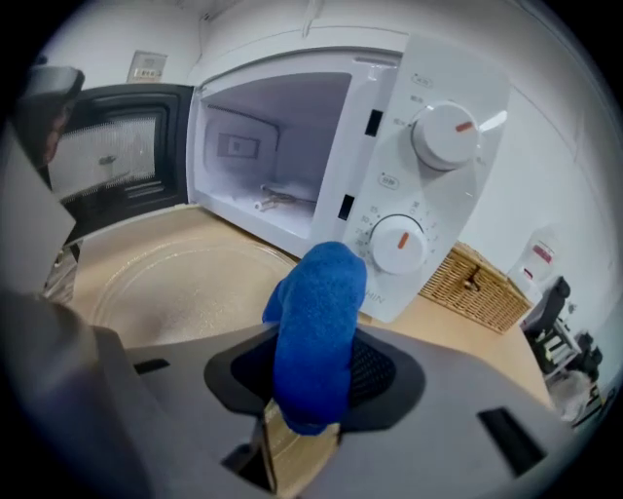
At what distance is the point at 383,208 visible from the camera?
96mm

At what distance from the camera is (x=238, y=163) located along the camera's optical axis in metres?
0.331

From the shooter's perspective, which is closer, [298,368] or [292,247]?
[298,368]

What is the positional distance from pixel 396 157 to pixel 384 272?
3.38 inches

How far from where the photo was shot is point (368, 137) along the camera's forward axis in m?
0.105

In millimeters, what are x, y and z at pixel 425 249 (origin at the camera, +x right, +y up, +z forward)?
(76, 0, 85)

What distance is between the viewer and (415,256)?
0.283ft

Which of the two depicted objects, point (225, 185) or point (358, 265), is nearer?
point (358, 265)

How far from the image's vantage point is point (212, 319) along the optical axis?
0.119 metres

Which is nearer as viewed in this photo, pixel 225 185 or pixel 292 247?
pixel 292 247

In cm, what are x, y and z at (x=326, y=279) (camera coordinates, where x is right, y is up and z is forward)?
(0.7, -1.7, 8.1)

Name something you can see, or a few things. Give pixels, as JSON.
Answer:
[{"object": "dials", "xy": [445, 134]}]

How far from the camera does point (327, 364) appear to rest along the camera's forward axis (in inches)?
2.60

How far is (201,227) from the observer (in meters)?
0.224

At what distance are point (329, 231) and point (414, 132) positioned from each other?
115 millimetres

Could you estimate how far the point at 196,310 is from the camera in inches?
4.69

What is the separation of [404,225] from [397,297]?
0.225 ft

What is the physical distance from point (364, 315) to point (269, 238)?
16.1 centimetres
